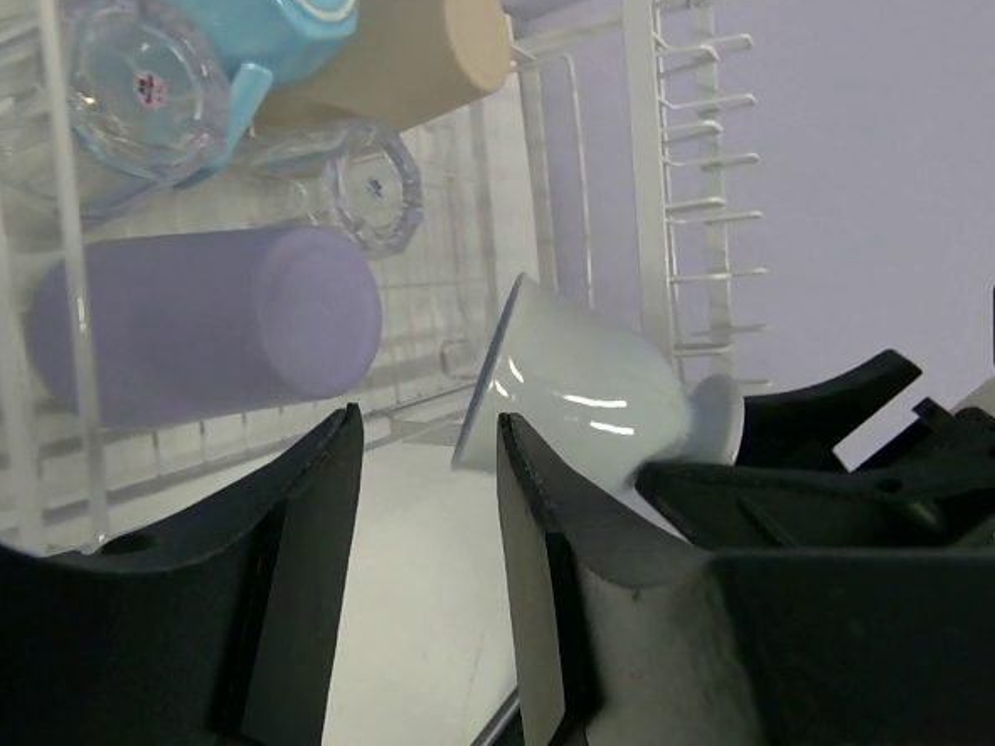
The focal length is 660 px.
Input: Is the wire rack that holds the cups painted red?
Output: No, it's white.
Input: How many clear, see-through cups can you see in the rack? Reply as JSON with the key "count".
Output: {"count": 2}
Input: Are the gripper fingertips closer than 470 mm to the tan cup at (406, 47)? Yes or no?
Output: yes
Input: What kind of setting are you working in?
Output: I'm working at a white wire dish rack holding cups, next to a plain white surface.
